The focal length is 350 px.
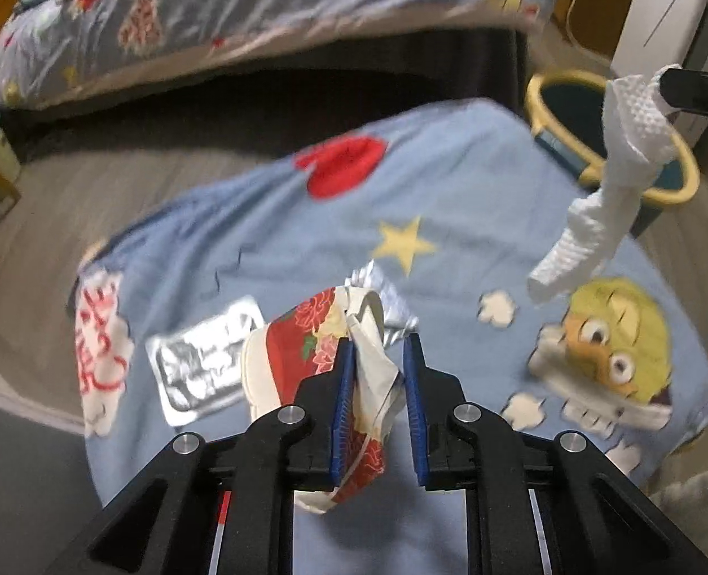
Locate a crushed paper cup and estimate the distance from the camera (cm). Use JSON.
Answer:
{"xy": [302, 341], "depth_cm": 13.2}

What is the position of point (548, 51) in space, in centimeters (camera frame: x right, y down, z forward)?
(71.4, -87.6, 92.3)

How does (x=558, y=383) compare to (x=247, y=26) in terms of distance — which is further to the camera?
(x=247, y=26)

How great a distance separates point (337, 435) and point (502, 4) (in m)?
0.485

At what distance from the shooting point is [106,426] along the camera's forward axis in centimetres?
20.6

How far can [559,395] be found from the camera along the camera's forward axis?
206mm

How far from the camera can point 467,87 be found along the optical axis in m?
0.514

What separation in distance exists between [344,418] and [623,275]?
0.948 ft

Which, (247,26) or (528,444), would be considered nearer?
(528,444)

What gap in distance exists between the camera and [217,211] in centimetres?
29.1

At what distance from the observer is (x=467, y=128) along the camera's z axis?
0.328 m

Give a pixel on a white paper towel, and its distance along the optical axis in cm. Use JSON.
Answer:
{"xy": [623, 155], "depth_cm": 11.5}

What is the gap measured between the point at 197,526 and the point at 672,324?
1.160 feet

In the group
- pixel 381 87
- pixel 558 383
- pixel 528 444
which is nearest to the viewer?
pixel 528 444

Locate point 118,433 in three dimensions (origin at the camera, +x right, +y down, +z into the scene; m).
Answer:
(-0.179, 0.113, 0.201)

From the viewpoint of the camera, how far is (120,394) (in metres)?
0.215

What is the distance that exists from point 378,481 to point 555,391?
13.6 centimetres

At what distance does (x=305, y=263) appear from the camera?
0.272 m

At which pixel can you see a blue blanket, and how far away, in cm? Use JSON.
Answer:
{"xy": [436, 205], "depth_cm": 29.0}

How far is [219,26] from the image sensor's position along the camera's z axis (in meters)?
0.487
